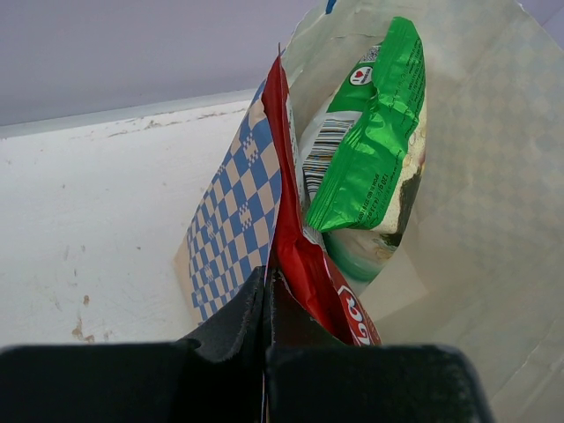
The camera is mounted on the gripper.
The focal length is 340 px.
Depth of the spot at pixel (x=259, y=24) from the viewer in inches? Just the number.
15.5

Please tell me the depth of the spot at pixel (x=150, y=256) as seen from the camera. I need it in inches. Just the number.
14.5

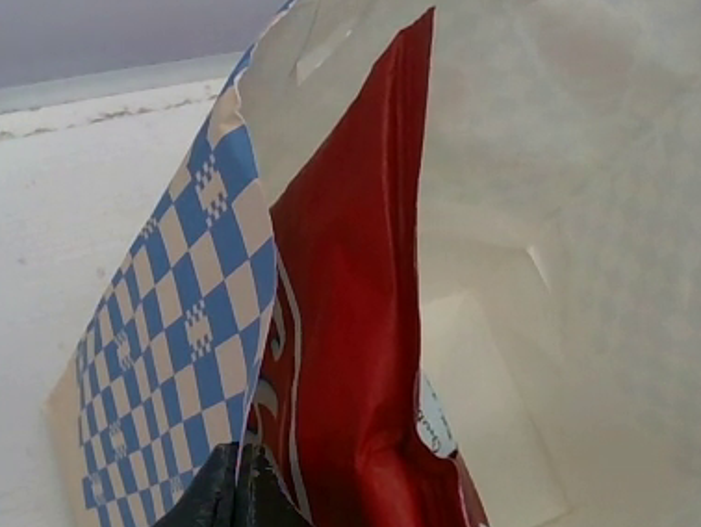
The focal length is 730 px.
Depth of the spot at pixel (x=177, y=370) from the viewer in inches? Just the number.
6.8

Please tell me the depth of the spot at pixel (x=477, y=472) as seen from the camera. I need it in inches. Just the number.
16.8

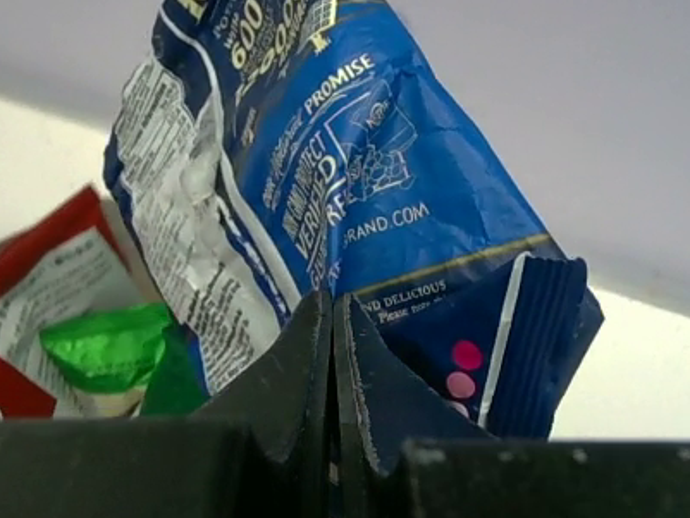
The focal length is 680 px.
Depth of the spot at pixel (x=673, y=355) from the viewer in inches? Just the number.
25.5

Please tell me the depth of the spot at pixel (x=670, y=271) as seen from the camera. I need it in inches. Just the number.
26.4

